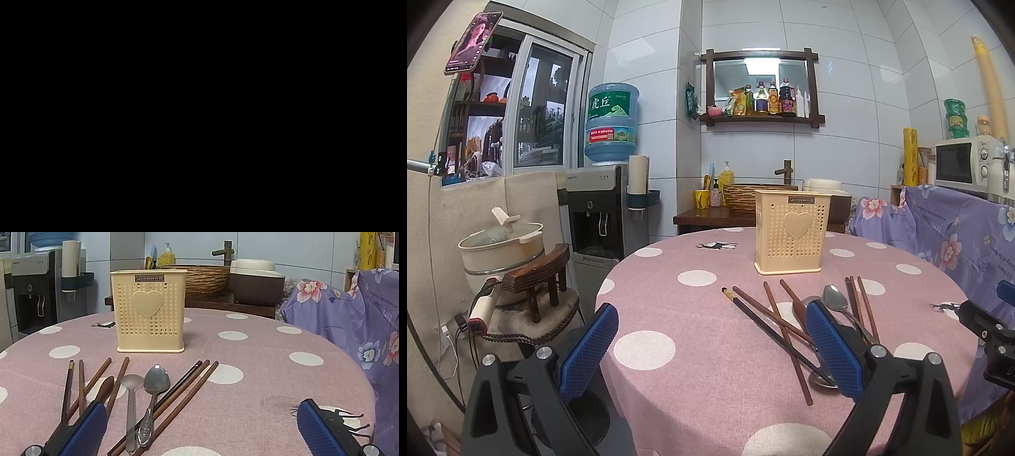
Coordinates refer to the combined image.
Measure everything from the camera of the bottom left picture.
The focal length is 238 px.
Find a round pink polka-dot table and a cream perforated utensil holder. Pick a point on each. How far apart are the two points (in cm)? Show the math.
Round pink polka-dot table: at (240, 378), depth ≈ 36.1 cm
Cream perforated utensil holder: at (148, 311), depth ≈ 42.3 cm
Difference in the image plane ≈ 19.2 cm
Depth difference = 42.3 - 36.1 = 6.2 cm
Straight-line distance = sqrt(difference in the image plane^2 + depth difference^2) = sqrt(19.2^2 + 6.2^2) = 20.2 cm
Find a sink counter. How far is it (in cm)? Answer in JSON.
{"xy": [213, 286], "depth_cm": 104.9}
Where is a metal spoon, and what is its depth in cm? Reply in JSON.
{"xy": [152, 400], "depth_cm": 28.8}
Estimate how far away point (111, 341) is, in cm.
50.0
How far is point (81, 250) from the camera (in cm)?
107.0
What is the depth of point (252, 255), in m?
1.323
